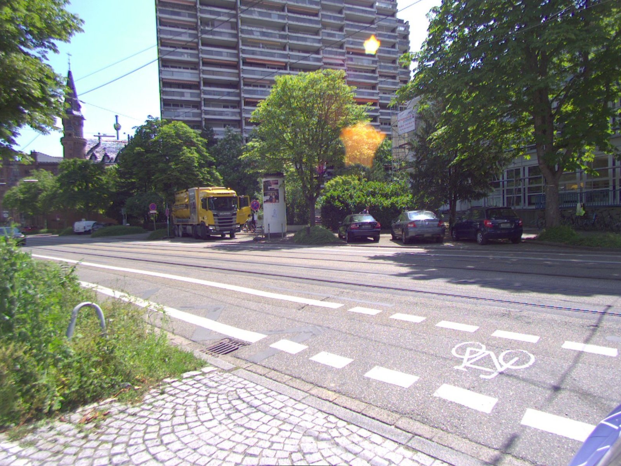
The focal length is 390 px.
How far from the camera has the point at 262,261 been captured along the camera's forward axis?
12074mm

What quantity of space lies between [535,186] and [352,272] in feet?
87.6

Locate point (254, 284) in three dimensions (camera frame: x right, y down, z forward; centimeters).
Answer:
(-123, 106, 830)

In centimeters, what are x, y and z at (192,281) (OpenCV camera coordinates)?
(-277, 109, 896)

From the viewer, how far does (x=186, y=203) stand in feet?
102

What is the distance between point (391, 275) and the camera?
335 inches

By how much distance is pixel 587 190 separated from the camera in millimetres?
23379

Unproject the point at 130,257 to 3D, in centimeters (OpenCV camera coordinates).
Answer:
(-726, 94, 1540)

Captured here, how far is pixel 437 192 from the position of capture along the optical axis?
22632 millimetres

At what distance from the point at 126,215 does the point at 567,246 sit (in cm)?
5809

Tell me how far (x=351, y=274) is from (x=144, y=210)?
4942 centimetres

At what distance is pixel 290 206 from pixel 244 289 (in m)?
23.9

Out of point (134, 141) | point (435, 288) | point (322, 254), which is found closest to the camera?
point (435, 288)

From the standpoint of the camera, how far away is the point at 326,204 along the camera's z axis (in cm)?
2893

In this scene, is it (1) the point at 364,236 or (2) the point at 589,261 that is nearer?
(2) the point at 589,261

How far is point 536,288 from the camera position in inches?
260

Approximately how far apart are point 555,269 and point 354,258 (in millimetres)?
5276

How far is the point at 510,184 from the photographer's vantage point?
28.5 meters

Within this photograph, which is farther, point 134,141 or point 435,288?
point 134,141

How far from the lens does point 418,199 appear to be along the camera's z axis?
24865mm

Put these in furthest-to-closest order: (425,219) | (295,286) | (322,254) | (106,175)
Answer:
(106,175) > (425,219) > (322,254) > (295,286)

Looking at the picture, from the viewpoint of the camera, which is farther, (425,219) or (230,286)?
(425,219)

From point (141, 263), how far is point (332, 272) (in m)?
7.28
